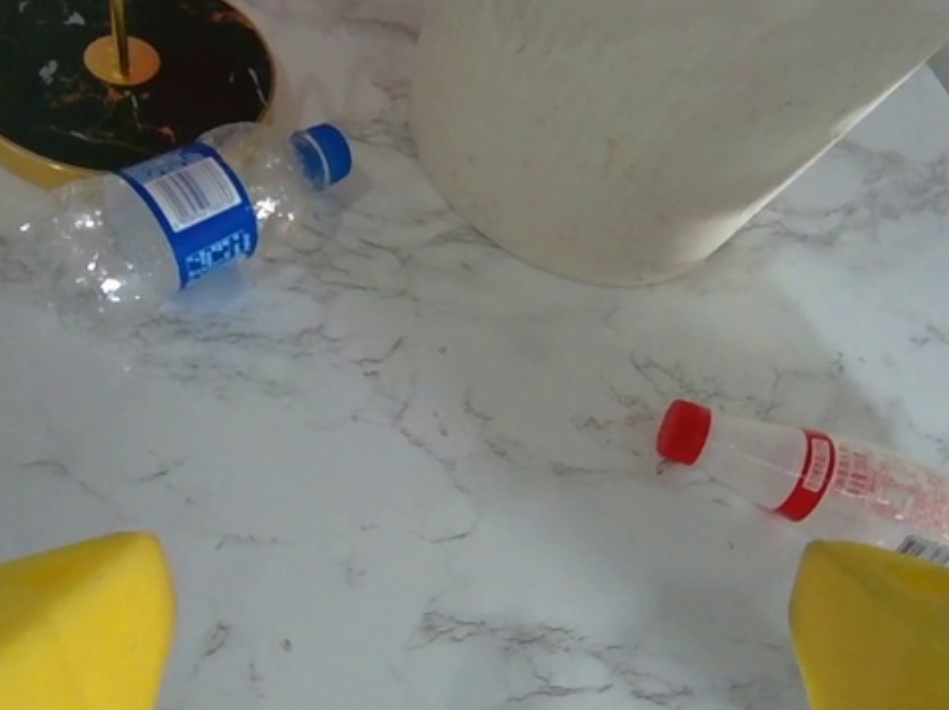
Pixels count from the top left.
To be horizontally centred in the photo, the blue-and-white label would need to move right.
The displacement taking the blue-and-white label @ (191, 189) to the blue-capped bottle @ (130, 237), expressed in the camera's left/right, up/down and forward/back, is 2 centimeters left, 2 centimeters down and 1 centimeter back.
